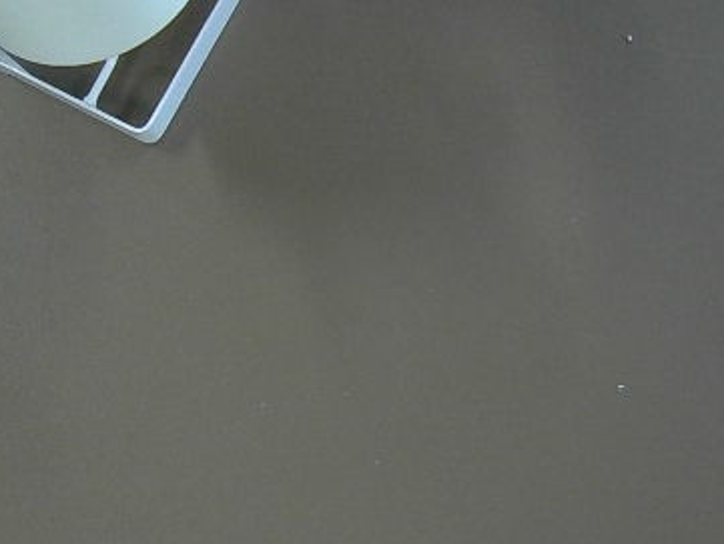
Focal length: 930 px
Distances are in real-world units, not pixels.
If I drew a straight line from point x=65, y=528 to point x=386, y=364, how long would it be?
13.0 cm
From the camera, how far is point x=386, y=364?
34.1 cm
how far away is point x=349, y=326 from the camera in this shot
34.5 cm
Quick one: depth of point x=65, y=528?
33.9 cm
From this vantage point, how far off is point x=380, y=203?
35.1 cm
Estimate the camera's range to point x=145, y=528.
33.7 cm
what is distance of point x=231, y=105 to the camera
36.2 cm
